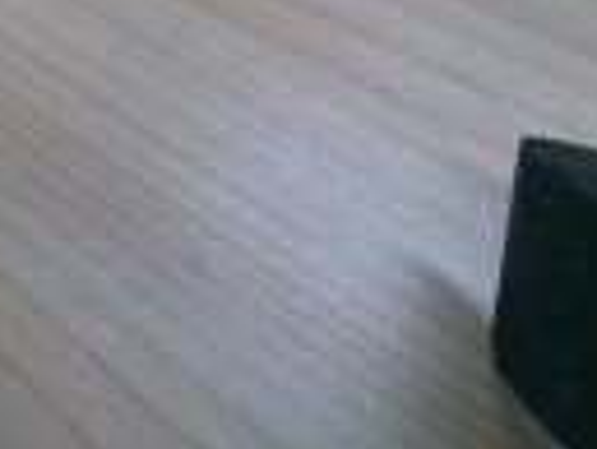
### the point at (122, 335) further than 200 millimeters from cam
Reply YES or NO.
NO

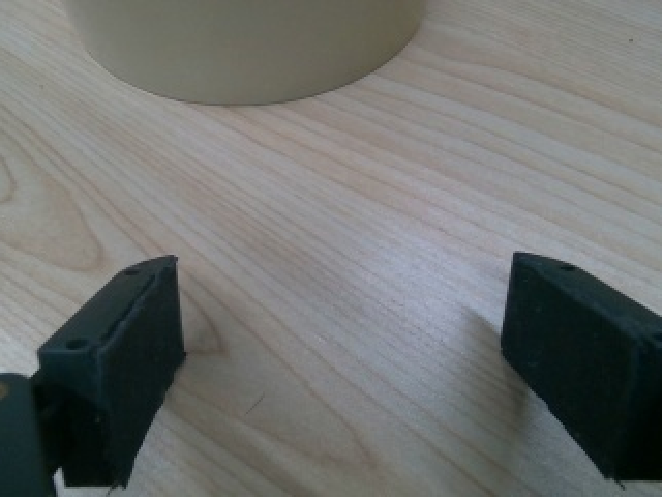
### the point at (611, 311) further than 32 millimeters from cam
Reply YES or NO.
YES

